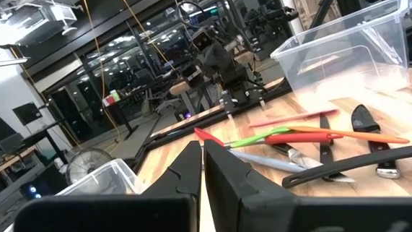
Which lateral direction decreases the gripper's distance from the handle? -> right
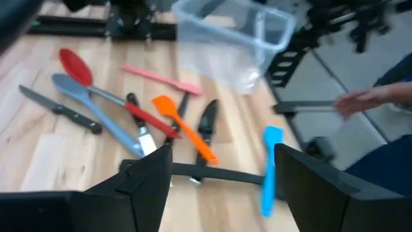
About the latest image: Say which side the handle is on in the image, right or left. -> left
